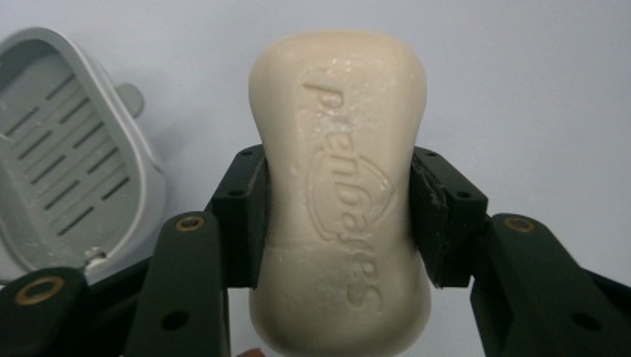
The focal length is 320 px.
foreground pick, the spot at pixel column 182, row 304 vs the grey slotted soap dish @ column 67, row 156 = spot at pixel column 182, row 304
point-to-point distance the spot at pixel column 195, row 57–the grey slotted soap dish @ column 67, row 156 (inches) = 3.9
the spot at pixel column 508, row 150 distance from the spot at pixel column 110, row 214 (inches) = 9.2
